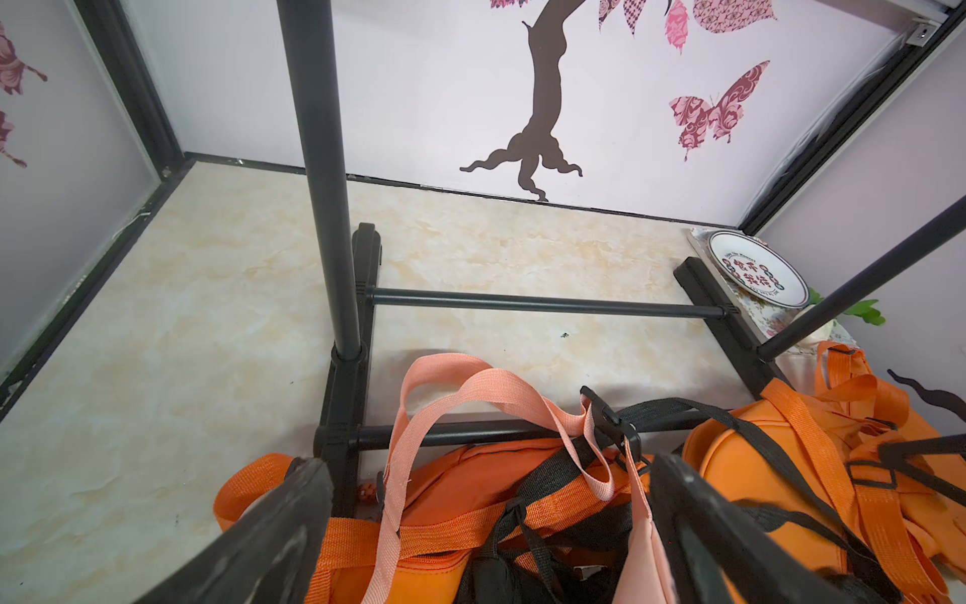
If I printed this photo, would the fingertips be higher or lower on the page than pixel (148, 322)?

lower

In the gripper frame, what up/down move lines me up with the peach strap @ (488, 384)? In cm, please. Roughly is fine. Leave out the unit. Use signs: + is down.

13

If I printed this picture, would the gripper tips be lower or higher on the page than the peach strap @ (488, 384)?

lower

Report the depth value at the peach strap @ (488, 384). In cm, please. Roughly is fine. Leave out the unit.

31

